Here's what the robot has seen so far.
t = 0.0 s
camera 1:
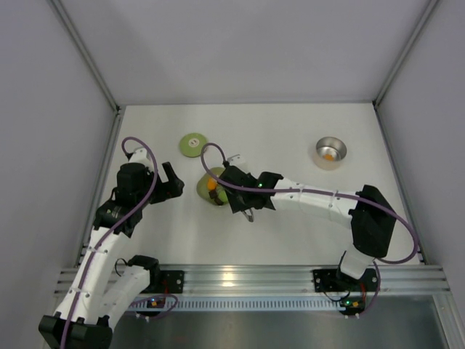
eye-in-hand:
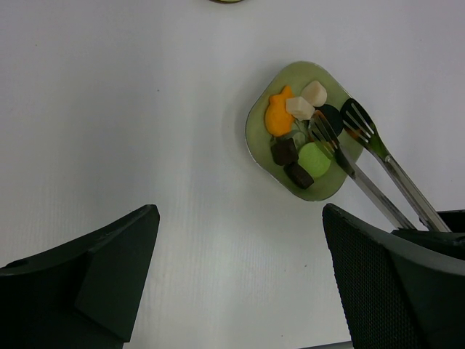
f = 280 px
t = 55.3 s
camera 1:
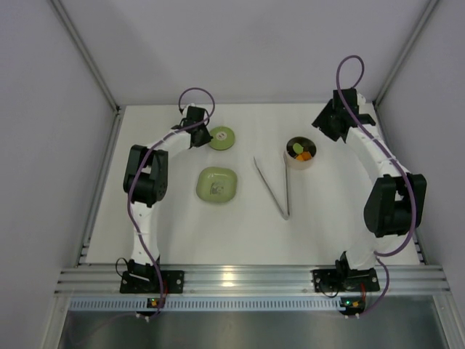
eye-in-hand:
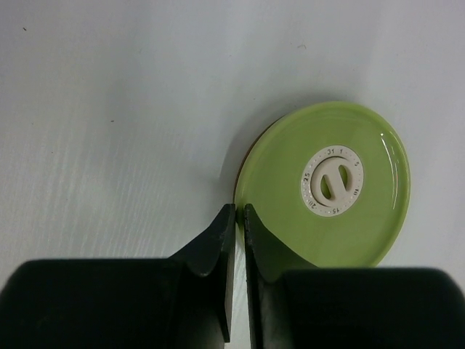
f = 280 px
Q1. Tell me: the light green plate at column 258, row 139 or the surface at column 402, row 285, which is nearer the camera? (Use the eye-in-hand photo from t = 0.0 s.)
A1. the surface at column 402, row 285

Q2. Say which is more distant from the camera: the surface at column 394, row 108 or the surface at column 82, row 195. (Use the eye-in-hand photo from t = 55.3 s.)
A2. the surface at column 394, row 108

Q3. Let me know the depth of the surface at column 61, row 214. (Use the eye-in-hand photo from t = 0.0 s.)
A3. 0.272 metres

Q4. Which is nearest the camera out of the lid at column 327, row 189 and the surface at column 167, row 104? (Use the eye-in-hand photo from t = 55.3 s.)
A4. the surface at column 167, row 104

